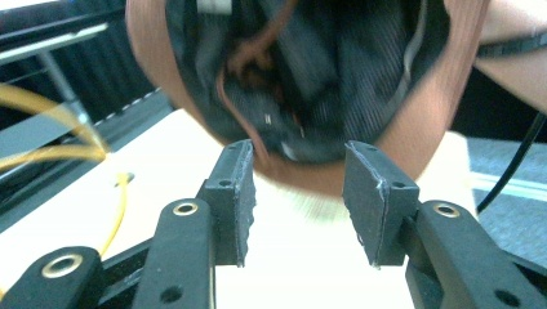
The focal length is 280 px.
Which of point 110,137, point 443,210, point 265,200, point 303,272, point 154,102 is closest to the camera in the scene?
point 443,210

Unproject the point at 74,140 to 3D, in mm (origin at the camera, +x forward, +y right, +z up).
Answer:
(1948, -1398, 97)

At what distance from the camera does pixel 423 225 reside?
6.8cm

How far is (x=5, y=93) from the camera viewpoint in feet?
4.592

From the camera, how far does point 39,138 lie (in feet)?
5.006

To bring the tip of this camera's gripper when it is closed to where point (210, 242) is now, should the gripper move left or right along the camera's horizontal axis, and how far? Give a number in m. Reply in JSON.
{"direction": "left", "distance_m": 0.023}

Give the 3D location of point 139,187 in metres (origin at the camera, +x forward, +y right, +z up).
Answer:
(0.455, -0.218, -0.053)

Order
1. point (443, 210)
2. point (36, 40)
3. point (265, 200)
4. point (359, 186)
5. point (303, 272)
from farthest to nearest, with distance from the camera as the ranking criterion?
1. point (36, 40)
2. point (265, 200)
3. point (303, 272)
4. point (359, 186)
5. point (443, 210)

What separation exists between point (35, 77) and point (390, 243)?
1.966 metres

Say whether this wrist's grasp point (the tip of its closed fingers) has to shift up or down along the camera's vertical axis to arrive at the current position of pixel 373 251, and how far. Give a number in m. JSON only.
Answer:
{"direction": "down", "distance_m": 0.021}

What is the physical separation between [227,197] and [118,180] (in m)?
0.481

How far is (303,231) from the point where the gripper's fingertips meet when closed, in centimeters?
24.2

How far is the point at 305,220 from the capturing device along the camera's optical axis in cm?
35.1

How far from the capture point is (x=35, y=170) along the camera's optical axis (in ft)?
5.745

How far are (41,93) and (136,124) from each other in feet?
2.053

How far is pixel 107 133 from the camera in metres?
2.044

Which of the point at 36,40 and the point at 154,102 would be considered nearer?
the point at 36,40

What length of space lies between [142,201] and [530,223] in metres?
1.486

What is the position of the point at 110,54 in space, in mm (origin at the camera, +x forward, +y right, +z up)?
(2128, -1250, 768)

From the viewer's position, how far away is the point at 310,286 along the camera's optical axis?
281 millimetres

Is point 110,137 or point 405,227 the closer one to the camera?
point 405,227

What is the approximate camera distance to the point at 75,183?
494 millimetres

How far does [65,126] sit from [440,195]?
6.344 ft

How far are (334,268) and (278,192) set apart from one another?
13.9 centimetres

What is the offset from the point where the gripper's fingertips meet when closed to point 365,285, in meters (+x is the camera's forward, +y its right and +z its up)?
(0.159, 0.080, -0.120)

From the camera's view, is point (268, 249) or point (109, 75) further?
point (109, 75)

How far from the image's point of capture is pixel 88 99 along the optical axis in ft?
6.739
